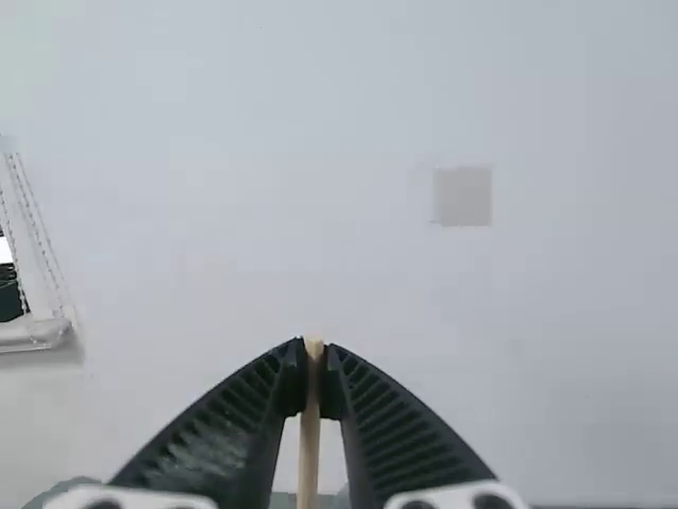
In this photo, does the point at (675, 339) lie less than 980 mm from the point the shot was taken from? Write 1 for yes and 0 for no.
1
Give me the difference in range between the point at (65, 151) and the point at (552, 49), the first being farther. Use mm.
107 mm more distance.
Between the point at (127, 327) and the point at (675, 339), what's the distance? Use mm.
614 mm
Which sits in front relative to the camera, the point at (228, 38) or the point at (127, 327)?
The point at (228, 38) is closest.
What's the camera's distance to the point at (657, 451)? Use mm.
Somewhere near 521 mm.
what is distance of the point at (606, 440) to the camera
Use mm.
Close to 532 mm.
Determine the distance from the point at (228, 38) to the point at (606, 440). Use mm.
It comes to 590 mm.
